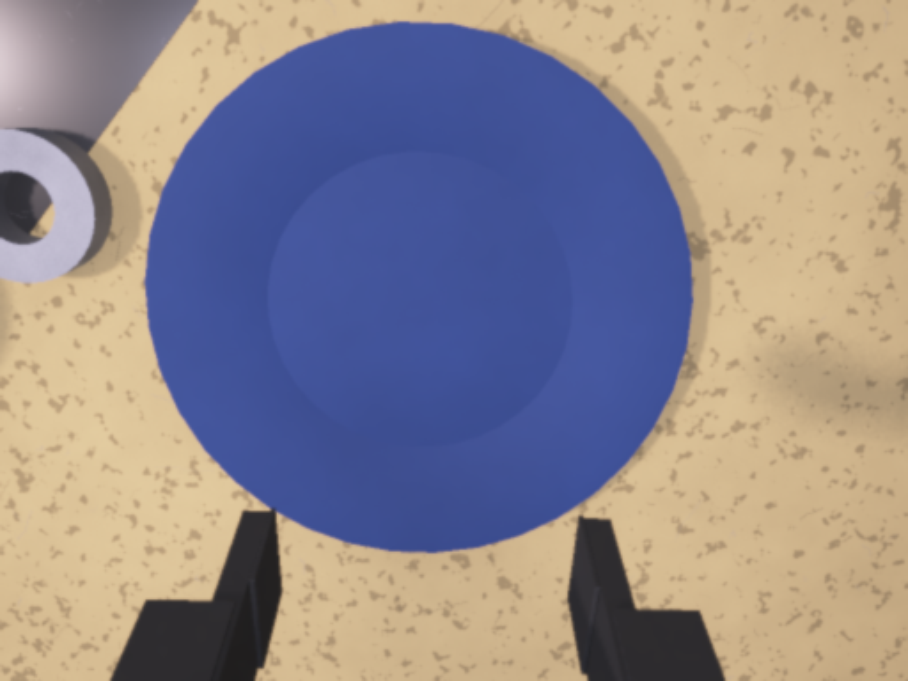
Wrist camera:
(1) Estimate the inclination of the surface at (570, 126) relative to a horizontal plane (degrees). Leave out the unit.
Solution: 10
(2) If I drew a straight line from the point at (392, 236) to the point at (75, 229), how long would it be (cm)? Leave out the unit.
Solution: 14
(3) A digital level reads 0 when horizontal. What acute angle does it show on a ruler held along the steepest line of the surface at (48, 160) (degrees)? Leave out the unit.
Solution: 0
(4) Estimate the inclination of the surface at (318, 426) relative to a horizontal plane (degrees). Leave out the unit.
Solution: 18
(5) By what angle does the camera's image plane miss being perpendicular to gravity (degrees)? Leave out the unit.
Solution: 17
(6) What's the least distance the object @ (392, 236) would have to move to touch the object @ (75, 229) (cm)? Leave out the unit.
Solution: 2
